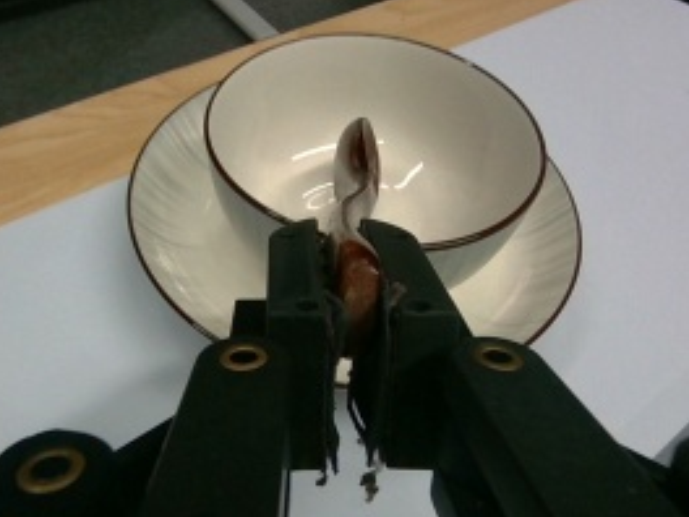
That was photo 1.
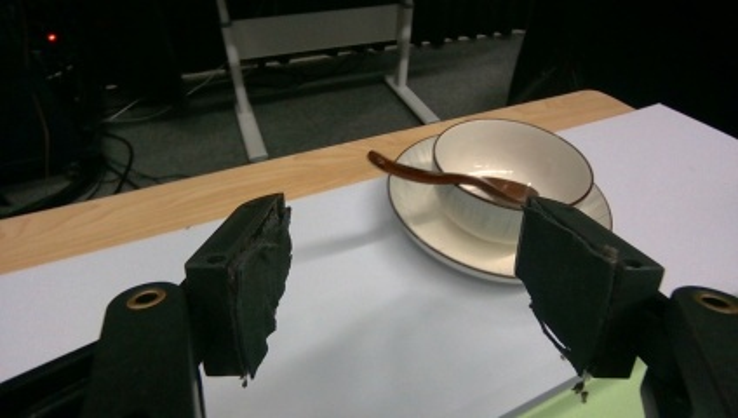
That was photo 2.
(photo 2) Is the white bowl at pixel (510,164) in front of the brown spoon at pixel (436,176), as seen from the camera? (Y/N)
N.
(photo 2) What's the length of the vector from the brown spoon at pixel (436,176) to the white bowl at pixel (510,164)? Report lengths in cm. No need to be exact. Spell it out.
Eleven centimetres.
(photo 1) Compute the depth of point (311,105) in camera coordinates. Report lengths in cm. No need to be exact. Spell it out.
Twenty-three centimetres.
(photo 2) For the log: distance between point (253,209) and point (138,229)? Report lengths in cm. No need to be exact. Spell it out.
Thirty-one centimetres.
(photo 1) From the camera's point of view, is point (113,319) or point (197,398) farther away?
Point (113,319).
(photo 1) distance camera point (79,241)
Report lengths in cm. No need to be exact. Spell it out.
Twenty-four centimetres.
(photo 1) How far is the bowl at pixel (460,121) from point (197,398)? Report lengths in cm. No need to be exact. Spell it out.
Nineteen centimetres.
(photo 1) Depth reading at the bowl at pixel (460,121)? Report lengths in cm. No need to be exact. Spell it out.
Twenty-three centimetres.
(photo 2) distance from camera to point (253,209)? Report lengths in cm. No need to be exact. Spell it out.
Nine centimetres.
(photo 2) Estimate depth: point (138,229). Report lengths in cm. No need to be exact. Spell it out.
Thirty-four centimetres.
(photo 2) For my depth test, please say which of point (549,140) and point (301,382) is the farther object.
Point (549,140).
